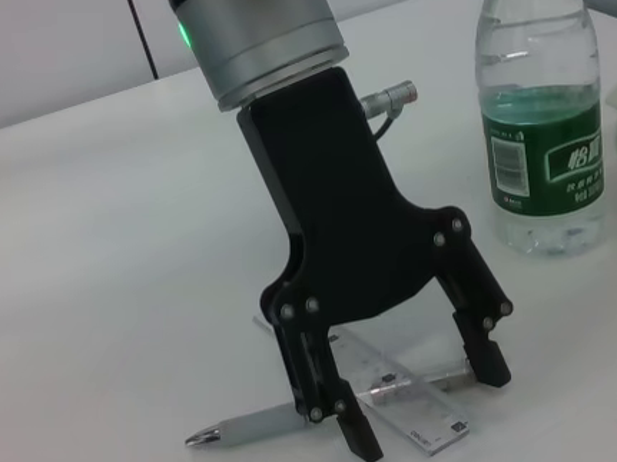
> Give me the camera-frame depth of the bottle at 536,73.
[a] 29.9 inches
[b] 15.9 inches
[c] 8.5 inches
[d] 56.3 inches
[b] 15.9 inches
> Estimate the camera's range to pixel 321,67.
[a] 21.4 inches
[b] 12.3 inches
[b] 12.3 inches
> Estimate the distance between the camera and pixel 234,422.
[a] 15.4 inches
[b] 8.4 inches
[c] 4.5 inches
[a] 15.4 inches
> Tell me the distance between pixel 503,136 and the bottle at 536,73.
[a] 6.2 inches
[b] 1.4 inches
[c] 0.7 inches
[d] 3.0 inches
[b] 1.4 inches
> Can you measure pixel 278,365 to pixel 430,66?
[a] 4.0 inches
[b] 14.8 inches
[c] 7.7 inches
[b] 14.8 inches
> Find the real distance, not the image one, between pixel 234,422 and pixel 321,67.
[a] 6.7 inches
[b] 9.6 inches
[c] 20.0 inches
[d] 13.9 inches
[a] 6.7 inches
